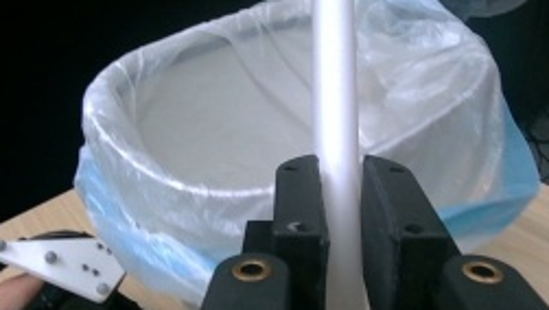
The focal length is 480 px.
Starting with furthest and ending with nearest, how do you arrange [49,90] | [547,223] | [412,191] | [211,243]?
[49,90] → [547,223] → [211,243] → [412,191]

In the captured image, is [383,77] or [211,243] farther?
[383,77]

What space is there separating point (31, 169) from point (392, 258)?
1.041 meters

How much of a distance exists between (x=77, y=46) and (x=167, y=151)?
71.2 cm

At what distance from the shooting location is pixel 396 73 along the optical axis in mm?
285

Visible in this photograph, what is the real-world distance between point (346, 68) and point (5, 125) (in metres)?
0.946

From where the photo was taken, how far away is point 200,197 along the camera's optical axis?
0.606 feet

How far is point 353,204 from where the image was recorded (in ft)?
0.351

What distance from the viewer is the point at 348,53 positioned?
13.1 cm

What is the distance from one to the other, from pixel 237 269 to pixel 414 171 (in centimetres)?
15.2

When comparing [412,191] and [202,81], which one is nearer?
[412,191]

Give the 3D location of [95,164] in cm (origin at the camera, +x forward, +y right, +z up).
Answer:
(26.0, -9.7, -0.5)

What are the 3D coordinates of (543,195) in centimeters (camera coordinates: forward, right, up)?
(49.1, 28.5, -4.3)

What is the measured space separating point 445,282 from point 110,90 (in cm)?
24.1

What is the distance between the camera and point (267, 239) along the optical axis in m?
0.086

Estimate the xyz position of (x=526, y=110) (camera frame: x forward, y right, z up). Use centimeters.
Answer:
(168.1, 90.9, 16.2)

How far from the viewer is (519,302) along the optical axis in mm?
61

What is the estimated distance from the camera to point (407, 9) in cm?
28.9

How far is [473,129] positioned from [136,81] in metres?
0.197

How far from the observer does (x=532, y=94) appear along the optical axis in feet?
5.488

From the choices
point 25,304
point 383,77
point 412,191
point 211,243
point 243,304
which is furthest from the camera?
point 25,304

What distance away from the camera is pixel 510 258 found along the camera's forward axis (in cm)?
43.1

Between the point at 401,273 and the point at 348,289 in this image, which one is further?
the point at 348,289
